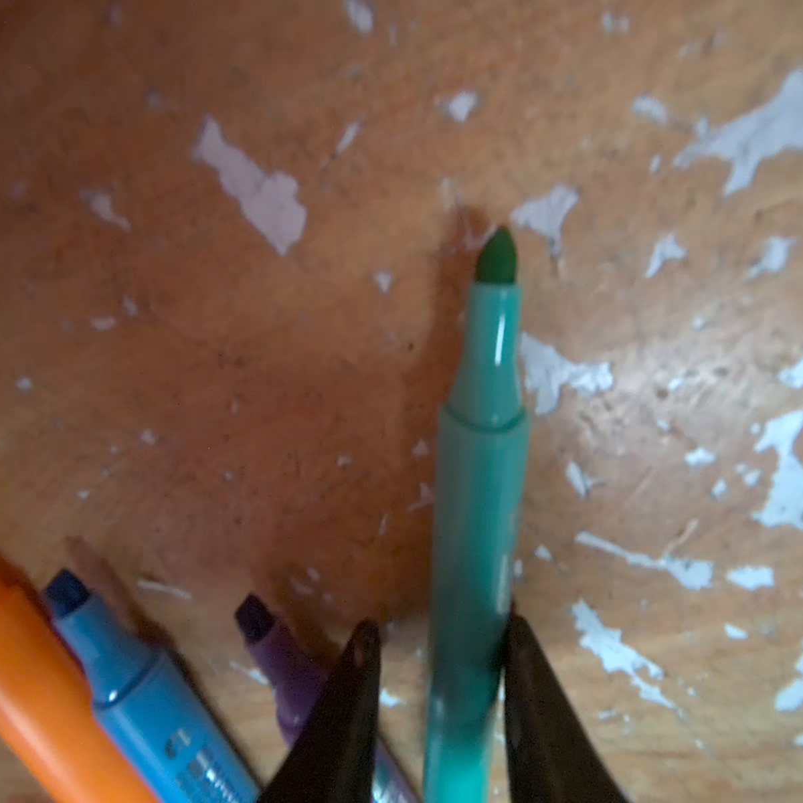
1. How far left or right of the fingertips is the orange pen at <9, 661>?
8.7 centimeters left
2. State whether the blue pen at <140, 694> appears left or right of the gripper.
left
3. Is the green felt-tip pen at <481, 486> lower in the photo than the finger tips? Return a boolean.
false
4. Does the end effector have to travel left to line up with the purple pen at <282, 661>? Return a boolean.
true
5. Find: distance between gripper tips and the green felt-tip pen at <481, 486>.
about 4.3 centimeters
